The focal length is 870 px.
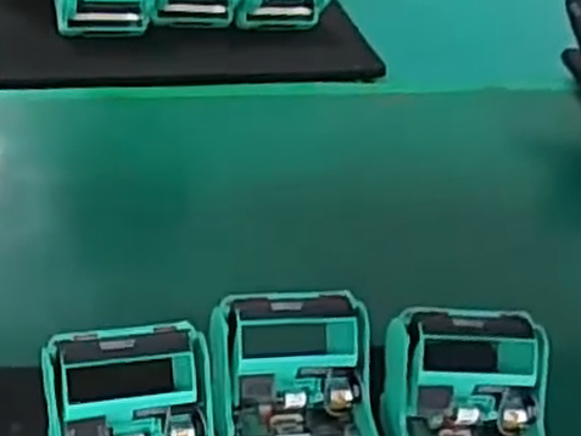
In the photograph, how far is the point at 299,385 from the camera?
0.434m

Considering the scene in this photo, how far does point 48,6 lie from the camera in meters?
0.758

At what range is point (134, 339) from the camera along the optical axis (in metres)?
0.392

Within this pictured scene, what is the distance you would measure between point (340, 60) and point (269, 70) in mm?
64

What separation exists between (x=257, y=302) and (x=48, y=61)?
0.393 metres

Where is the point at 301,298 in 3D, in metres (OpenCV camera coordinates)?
(0.005, 0.041, 0.434)

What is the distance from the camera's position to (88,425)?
37.5cm

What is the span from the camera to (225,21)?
0.803 m

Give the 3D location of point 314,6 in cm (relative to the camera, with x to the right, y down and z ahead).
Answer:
(2.0, -19.0, 81.2)

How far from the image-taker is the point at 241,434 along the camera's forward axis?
1.420 ft

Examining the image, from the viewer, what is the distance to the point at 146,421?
39.6 centimetres

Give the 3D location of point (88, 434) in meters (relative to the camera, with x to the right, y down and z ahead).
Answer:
(-0.090, 0.097, 0.375)

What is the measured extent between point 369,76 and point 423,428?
1.338 feet

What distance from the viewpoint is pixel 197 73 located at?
2.549ft

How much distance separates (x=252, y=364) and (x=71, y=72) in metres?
0.407

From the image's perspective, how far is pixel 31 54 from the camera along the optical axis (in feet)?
2.364
